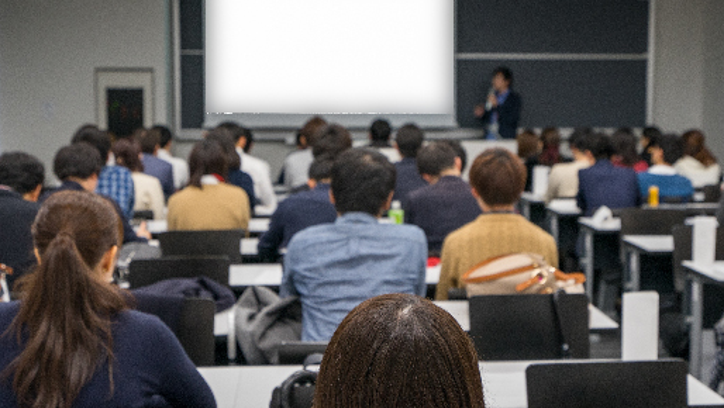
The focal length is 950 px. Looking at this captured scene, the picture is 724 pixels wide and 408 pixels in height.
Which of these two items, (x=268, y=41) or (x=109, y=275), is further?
(x=268, y=41)

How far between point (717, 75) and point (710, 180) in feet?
14.7

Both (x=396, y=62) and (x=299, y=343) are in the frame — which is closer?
(x=299, y=343)

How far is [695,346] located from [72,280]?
324 cm

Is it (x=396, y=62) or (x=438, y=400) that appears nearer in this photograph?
(x=438, y=400)

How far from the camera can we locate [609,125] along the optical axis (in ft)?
38.9

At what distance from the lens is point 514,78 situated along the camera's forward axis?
38.4 feet

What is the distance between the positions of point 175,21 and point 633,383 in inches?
387

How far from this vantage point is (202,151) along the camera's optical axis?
4.99 m

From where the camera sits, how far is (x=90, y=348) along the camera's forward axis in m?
1.95

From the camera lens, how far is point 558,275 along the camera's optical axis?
312cm

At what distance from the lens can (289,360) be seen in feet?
8.65

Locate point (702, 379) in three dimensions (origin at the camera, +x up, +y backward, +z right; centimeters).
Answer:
(-82, -437, 158)

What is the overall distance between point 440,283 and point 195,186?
72.9 inches

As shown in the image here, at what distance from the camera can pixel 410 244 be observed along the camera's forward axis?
9.99 ft

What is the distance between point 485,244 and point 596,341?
7.75ft

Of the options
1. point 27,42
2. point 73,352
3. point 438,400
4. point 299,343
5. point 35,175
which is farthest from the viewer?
point 27,42

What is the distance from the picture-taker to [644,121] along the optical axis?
465 inches

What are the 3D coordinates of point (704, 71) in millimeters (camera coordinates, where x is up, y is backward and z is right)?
(1679, -11810, 4328)

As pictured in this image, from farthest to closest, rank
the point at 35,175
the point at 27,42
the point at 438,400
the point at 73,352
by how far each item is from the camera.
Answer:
the point at 27,42 > the point at 35,175 > the point at 73,352 > the point at 438,400

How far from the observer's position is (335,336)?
113 centimetres

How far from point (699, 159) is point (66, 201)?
21.3 feet

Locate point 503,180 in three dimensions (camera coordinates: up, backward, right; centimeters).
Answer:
(9, -347, 52)
